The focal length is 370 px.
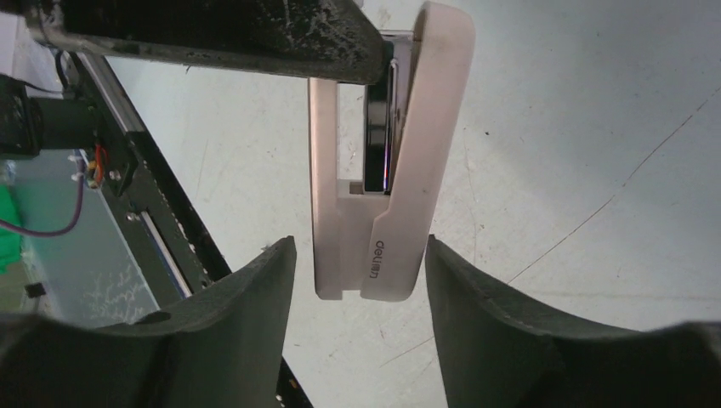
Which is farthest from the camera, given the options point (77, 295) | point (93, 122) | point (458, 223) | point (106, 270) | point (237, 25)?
point (77, 295)

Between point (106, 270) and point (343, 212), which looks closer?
point (343, 212)

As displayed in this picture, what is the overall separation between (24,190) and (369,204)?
879 millimetres

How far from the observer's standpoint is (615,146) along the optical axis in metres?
0.173

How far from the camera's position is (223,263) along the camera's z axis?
37.5cm

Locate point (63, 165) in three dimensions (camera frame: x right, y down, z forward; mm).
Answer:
(-473, -61, 571)

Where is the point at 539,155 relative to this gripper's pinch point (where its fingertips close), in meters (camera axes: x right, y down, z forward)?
(0.094, -0.042, 0.043)

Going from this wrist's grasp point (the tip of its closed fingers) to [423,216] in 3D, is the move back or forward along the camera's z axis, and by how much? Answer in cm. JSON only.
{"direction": "back", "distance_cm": 2.7}

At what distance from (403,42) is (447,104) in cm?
2.2

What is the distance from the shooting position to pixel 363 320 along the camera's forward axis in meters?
0.276

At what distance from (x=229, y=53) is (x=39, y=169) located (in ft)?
2.509

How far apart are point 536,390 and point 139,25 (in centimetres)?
11.9

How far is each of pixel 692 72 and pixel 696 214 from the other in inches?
2.41

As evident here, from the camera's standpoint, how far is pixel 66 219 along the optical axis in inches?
23.51

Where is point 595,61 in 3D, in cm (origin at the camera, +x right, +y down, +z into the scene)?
(11.1, -6.8, 17.3)

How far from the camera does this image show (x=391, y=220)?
124mm

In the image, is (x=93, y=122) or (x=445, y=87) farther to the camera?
(x=93, y=122)

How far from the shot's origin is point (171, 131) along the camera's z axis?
1.272 feet

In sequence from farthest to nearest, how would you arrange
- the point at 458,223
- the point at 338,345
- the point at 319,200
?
the point at 338,345 > the point at 458,223 > the point at 319,200

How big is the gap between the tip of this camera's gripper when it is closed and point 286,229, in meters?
0.171

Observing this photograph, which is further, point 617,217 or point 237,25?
point 617,217

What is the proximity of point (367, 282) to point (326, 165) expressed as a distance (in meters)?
0.046

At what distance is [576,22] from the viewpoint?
0.574 ft

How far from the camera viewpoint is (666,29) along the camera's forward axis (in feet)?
0.517

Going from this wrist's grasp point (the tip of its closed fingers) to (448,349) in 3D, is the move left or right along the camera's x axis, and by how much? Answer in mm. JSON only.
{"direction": "right", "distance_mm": 29}

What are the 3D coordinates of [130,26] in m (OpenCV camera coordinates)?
(-0.058, -0.044, 0.091)

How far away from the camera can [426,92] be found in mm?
105
